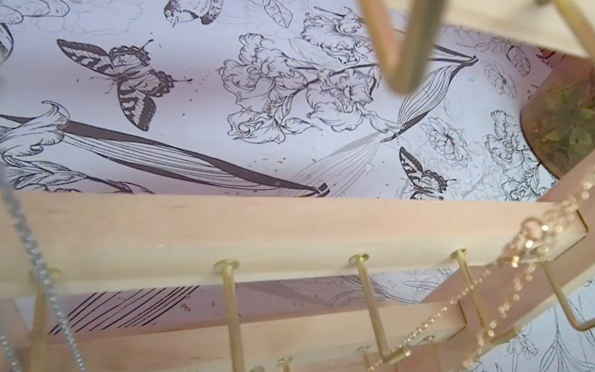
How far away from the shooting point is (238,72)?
422 millimetres

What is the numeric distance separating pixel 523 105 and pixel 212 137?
40.4cm

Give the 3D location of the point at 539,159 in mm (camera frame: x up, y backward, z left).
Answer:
(31, -486, -292)

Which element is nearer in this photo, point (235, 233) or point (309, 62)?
point (235, 233)

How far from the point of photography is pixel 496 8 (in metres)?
0.080

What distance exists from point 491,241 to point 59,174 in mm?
279

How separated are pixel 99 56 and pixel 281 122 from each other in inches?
5.69

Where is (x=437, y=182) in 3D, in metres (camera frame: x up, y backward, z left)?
(0.003, -0.415, -0.139)

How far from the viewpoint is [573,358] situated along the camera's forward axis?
13.35 inches

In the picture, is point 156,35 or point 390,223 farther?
point 156,35

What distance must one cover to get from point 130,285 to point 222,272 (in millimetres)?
26

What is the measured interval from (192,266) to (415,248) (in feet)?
0.242

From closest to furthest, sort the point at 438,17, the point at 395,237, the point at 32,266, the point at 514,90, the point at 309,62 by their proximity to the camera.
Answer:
the point at 438,17
the point at 32,266
the point at 395,237
the point at 309,62
the point at 514,90

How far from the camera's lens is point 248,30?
0.459 meters

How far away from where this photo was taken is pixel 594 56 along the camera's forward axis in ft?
0.234

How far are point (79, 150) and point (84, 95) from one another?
49 millimetres

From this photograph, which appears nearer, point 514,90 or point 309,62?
point 309,62

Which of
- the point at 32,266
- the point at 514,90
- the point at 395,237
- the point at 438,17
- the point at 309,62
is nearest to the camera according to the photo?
the point at 438,17

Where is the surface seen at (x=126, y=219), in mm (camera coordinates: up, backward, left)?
(-9, -130, 45)

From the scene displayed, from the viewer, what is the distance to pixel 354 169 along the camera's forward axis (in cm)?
39.4

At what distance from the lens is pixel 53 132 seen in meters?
0.337

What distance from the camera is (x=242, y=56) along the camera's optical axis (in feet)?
1.422

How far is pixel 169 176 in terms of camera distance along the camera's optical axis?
34.1 cm
